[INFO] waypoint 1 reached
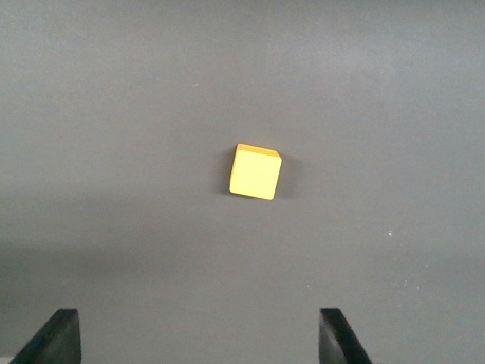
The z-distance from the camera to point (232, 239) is 53.3 centimeters.
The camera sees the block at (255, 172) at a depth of 46.2 centimeters.
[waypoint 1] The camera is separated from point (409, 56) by 48.9 centimeters.
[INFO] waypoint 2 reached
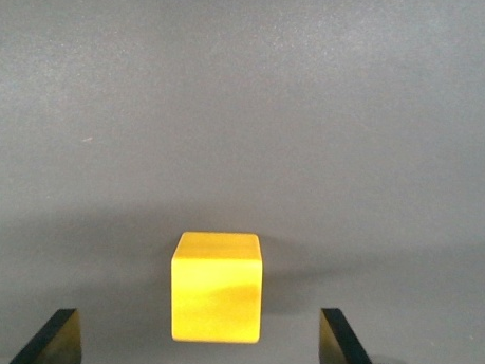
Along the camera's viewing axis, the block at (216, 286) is 22.3 centimeters out.
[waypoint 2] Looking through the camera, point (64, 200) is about 26.5 centimeters away.
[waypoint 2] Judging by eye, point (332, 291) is 28.0 centimeters from the camera.
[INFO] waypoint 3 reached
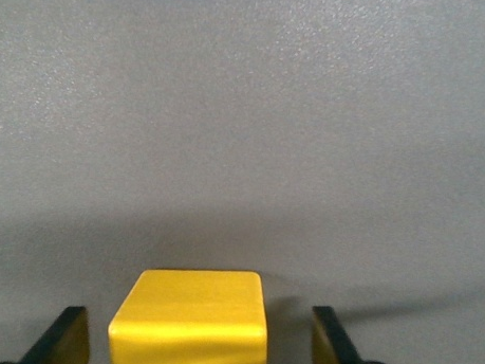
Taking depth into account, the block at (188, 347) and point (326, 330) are 4.4 centimeters apart.
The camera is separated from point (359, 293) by 17.6 centimeters.
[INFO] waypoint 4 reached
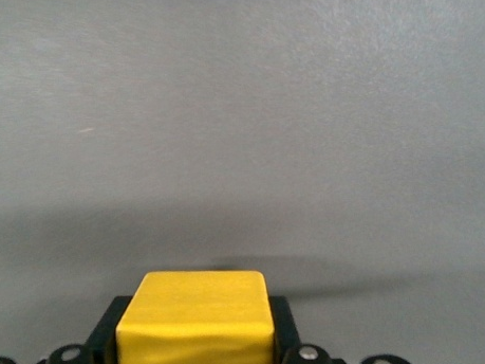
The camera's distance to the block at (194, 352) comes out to 12.4 centimeters.
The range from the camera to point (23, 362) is 22.0 centimeters.
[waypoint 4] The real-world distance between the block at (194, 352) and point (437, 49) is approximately 17.4 centimeters.
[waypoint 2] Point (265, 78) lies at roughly 25.6 centimeters from the camera.
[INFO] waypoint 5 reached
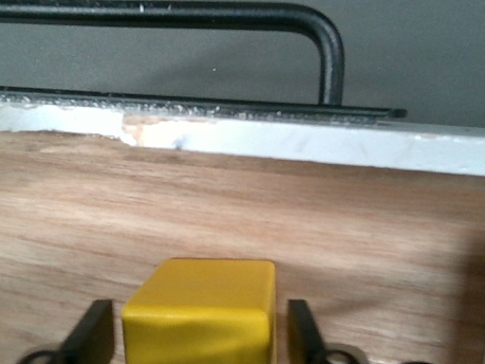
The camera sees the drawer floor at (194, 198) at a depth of 17.3 centimeters.
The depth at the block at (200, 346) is 13.1 centimeters.
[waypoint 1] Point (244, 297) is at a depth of 55.2 centimeters.
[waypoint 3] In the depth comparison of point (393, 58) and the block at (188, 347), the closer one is the block at (188, 347).
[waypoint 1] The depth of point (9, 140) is 49.5 centimeters.
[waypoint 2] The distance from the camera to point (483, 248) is 27.8 centimeters.
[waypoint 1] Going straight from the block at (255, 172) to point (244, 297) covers 19.0 centimeters.
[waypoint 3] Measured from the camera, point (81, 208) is 16.9 centimeters away.
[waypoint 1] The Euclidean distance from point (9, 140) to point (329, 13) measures 41.9 centimeters.
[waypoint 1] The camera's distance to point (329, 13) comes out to 47.5 centimeters.
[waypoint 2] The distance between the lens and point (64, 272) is 27.3 centimeters.
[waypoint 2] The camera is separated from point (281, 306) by 28.1 centimeters.
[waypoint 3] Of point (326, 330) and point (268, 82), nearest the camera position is point (326, 330).
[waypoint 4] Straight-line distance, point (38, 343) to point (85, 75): 14.7 centimeters.
